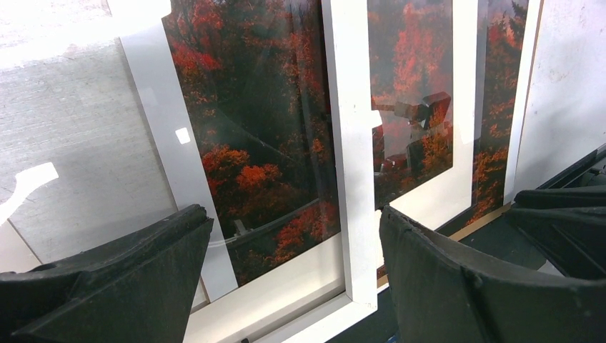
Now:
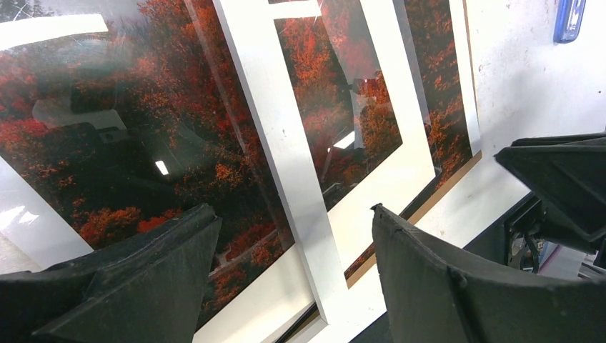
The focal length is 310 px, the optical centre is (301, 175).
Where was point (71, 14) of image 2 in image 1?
out of view
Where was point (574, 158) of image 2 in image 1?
moved
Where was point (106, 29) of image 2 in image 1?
out of view
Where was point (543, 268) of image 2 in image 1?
hidden
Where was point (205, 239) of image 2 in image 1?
on the gripper
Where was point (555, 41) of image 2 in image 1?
out of view
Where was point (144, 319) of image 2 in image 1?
on the gripper
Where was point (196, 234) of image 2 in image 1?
on the gripper
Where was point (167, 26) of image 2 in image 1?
out of view
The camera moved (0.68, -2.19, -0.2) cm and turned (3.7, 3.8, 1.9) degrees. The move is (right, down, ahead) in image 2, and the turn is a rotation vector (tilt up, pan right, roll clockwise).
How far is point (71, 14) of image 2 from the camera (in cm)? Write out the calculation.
Same point in image 1: out of view, so can't triangulate
Depth by eye ≈ 10.9 cm
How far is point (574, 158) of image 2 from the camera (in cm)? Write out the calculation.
Same point in image 1: it moved, so can't triangulate
Depth by eye ≈ 20.6 cm
